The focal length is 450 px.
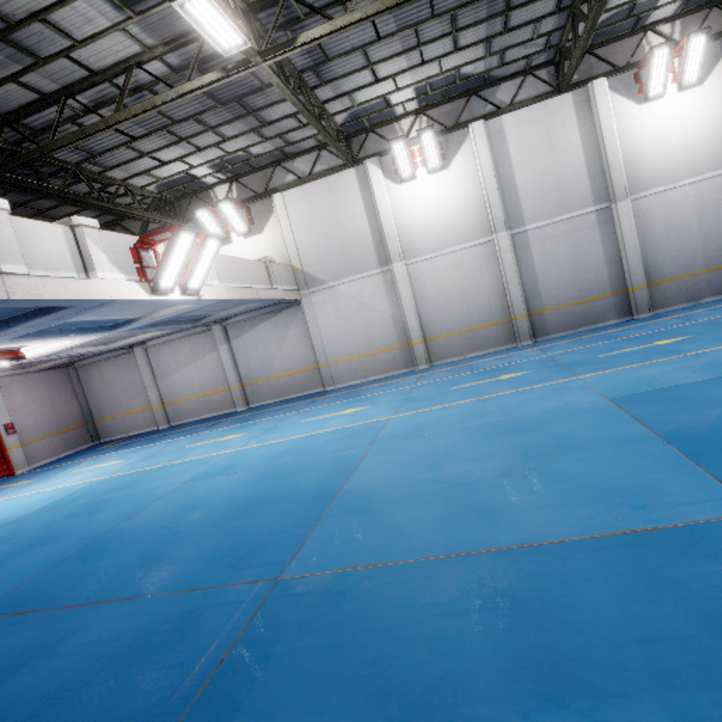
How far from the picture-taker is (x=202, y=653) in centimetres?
342

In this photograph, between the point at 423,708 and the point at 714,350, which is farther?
the point at 714,350

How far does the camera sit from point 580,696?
2.17 meters

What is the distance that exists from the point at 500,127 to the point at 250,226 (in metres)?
10.1

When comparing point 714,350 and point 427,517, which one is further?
point 714,350

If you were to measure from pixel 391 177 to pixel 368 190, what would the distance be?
3.11ft

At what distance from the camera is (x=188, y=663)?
11.0ft

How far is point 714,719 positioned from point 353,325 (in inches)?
645

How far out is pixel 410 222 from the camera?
16824 millimetres

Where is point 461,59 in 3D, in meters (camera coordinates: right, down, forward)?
(3.09, -9.14, 13.75)

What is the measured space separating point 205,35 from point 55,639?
29.8 feet

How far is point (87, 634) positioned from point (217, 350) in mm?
16197

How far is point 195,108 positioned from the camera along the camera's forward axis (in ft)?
42.9

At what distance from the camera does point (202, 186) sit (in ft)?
61.0

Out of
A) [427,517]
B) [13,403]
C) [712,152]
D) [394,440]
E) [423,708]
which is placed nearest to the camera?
[423,708]

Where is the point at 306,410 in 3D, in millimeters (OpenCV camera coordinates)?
(-1684, 1602, 14408)

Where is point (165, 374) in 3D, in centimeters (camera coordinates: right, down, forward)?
(-865, 62, 2049)

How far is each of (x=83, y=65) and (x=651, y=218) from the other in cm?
1660

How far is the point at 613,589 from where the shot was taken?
283 centimetres

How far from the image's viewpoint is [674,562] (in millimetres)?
2911

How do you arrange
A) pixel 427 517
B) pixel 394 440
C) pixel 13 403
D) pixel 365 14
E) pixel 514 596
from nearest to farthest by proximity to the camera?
pixel 514 596, pixel 427 517, pixel 394 440, pixel 365 14, pixel 13 403

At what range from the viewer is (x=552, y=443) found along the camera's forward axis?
18.8 ft
